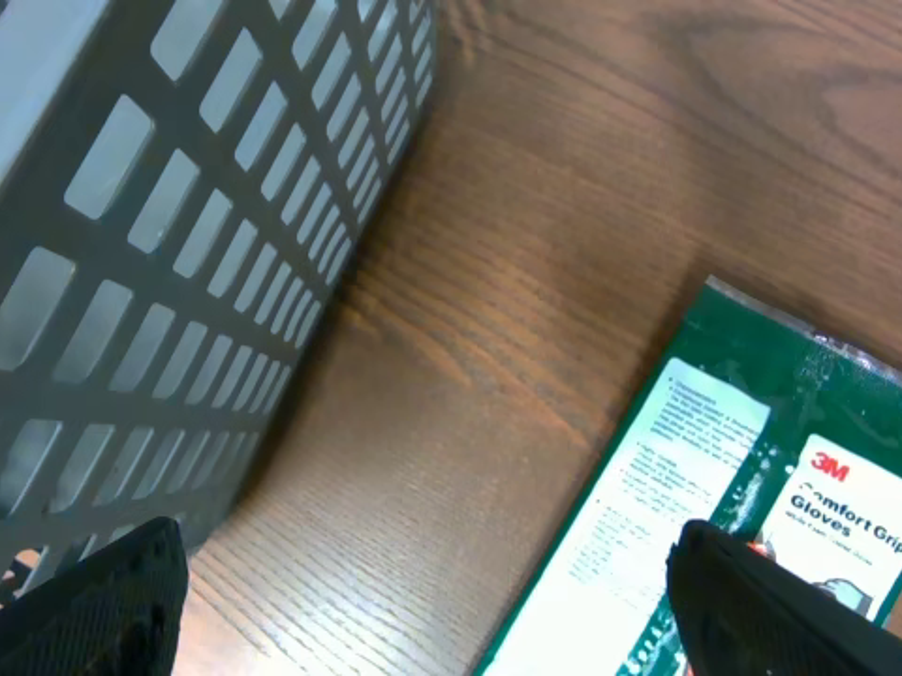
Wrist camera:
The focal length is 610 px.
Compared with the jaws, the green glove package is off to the right.
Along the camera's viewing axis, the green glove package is 0.281 m out.
